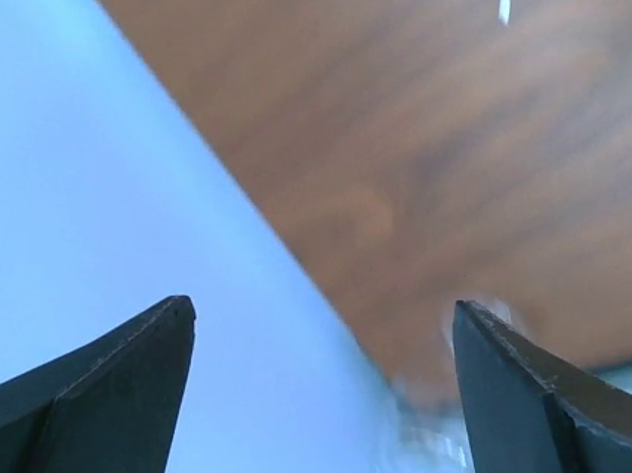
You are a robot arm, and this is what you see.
Of the spot at (287, 290) and the spot at (39, 388), the more remote from the camera is the spot at (287, 290).
Seen from the camera, the spot at (367, 417) lies at a depth of 478 mm.
The estimated depth of the spot at (428, 306) from the camera is 399 mm.
The distance from the spot at (428, 306) to the spot at (39, 388) is 334 mm.
Of the spot at (216, 447) and the spot at (363, 28), nearest the camera position is the spot at (363, 28).
